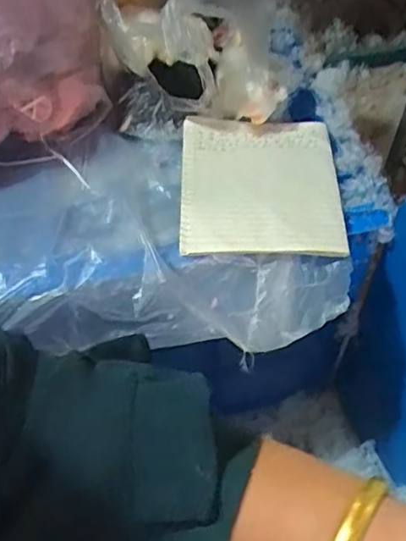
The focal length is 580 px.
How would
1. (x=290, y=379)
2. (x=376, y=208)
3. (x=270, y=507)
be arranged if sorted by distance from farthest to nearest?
(x=290, y=379), (x=376, y=208), (x=270, y=507)

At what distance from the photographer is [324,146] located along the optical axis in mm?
673

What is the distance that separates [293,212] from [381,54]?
1.184 meters

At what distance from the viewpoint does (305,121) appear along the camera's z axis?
27.27 inches

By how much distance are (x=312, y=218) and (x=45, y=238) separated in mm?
279

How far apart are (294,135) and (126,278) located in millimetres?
267

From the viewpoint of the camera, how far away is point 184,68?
2.121 ft

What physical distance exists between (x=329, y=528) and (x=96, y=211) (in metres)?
0.460

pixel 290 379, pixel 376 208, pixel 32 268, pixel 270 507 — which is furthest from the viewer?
pixel 290 379

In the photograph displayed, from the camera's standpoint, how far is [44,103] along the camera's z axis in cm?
65.4

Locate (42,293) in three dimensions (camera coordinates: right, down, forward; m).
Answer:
(-0.156, 0.022, 0.567)

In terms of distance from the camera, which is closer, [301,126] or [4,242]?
[4,242]

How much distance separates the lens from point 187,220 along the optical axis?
612 mm

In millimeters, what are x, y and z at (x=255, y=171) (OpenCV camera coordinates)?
(58, -111, 645)

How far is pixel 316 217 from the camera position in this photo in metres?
0.595

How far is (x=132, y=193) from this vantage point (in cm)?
64.3

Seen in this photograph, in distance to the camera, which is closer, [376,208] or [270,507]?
[270,507]

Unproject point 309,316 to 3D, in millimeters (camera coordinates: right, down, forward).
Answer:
(108, 46, 592)

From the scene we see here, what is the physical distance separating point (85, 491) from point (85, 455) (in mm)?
15

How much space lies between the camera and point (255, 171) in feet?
2.116

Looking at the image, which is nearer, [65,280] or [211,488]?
[211,488]

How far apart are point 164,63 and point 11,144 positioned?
20.5 cm

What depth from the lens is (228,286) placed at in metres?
0.598
